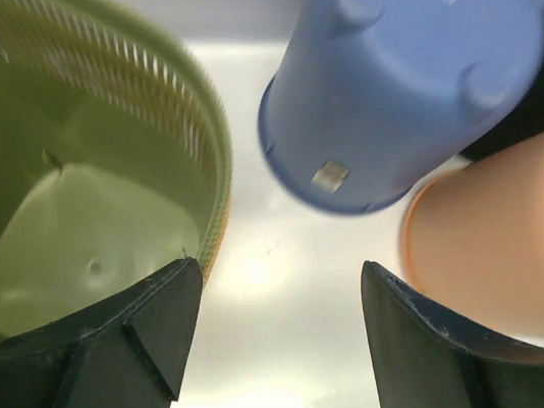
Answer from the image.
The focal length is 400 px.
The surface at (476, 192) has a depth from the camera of 41 cm.
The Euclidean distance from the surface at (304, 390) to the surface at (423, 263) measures 22 cm.
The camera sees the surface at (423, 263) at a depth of 49 cm.
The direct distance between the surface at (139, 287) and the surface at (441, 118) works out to 27 cm.
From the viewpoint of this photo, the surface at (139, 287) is 11 cm away.
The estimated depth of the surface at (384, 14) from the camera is 29 cm.
